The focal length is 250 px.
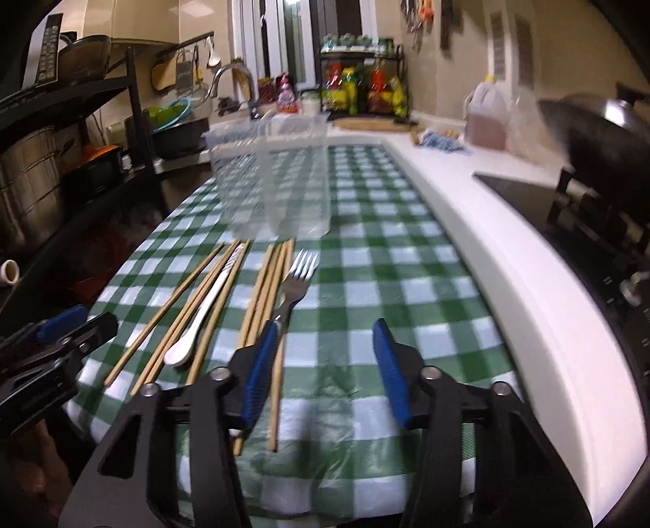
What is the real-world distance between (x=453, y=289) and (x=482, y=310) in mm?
39

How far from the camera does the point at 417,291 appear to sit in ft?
0.761

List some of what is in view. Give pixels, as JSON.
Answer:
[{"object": "dark wok", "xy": [597, 122]}, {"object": "steel pot", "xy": [29, 183]}]

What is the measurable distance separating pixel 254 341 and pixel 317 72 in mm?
1364

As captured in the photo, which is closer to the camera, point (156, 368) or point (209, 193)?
point (156, 368)

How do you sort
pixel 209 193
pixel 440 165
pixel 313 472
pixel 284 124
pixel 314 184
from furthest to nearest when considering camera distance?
pixel 209 193 > pixel 440 165 > pixel 314 184 > pixel 284 124 > pixel 313 472

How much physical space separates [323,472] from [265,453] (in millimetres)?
39

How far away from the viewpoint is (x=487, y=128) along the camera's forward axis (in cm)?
55.0

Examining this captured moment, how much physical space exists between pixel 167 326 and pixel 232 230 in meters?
0.162

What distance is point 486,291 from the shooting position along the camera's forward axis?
19.6 centimetres

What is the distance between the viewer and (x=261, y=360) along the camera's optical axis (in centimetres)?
8.9

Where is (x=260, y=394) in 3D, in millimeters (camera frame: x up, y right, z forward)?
(-46, -23, 79)

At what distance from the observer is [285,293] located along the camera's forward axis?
242 mm

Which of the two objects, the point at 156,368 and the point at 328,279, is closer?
the point at 156,368

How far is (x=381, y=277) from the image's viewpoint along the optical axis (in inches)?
9.96

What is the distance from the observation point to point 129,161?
0.784m

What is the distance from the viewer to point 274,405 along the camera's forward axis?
6.05 inches

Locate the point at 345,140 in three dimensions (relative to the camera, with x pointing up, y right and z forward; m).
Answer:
(0.382, 0.064, 0.693)
